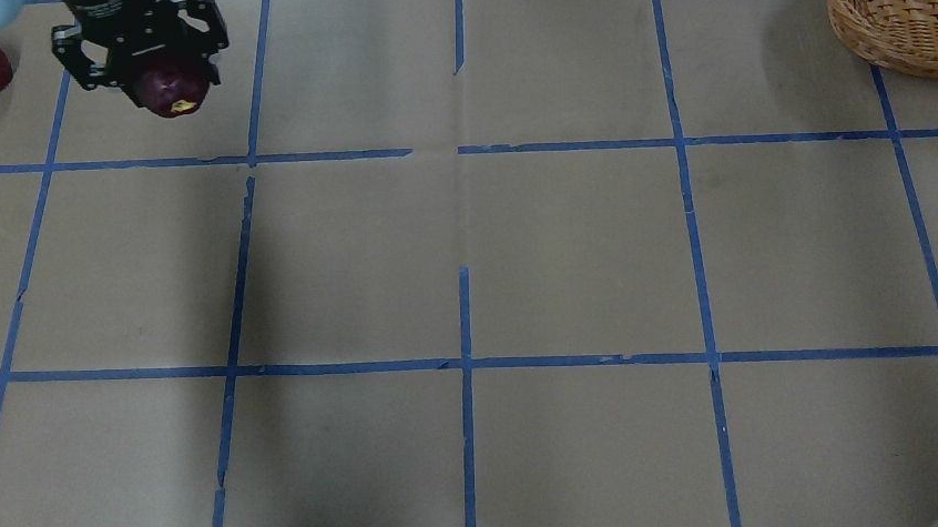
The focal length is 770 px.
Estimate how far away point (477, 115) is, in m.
0.90
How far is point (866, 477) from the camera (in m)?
0.72
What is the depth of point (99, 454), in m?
0.77
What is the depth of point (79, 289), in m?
0.84
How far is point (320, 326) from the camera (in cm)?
80.8
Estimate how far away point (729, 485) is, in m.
0.72
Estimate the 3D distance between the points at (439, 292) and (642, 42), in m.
0.39
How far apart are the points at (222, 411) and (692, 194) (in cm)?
54.2
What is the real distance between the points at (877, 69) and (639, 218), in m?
0.34
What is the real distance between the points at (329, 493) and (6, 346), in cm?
38.2
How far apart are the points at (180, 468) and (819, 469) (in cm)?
61.2
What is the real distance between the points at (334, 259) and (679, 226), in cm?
37.3
